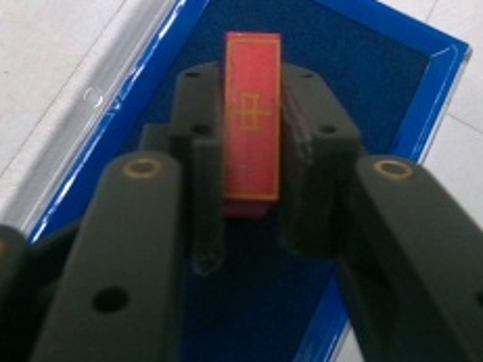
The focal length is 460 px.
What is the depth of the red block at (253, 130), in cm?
10.6
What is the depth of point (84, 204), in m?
0.12
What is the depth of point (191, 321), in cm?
11.6
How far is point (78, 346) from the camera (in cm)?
4.8
